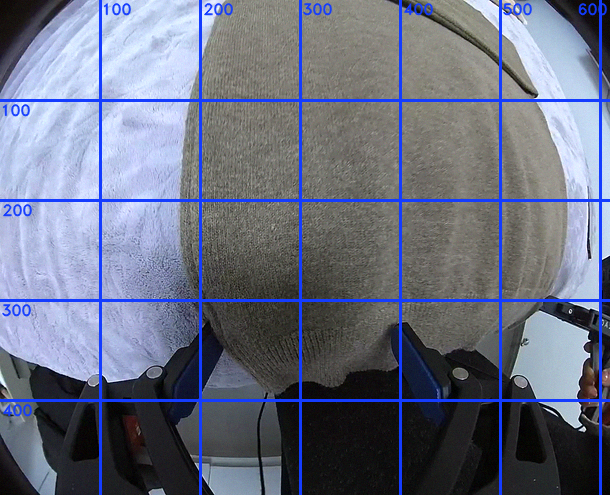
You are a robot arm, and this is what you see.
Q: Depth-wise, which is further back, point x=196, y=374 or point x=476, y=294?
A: Point x=476, y=294.
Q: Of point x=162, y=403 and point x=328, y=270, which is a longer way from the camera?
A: Point x=328, y=270.
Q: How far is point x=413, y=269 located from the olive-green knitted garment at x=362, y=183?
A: 57mm.
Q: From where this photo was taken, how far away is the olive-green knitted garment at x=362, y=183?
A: 107mm.
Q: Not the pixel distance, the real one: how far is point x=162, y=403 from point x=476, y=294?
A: 190mm.
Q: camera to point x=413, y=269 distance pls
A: 124mm.
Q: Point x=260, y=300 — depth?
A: 110mm.
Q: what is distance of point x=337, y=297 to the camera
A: 118mm.
